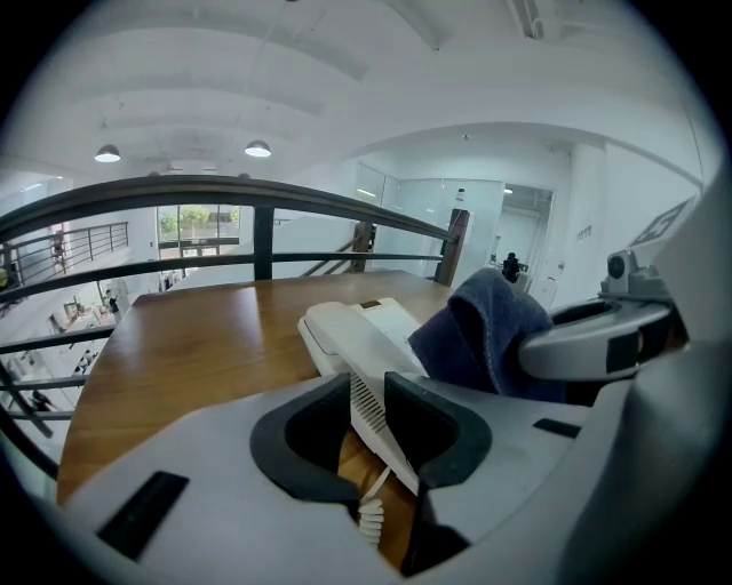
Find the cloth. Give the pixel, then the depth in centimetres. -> [475, 331], 9 cm
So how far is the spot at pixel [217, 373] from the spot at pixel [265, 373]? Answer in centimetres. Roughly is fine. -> 7 cm
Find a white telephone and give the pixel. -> [349, 338]
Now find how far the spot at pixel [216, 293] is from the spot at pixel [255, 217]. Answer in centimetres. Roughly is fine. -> 26 cm
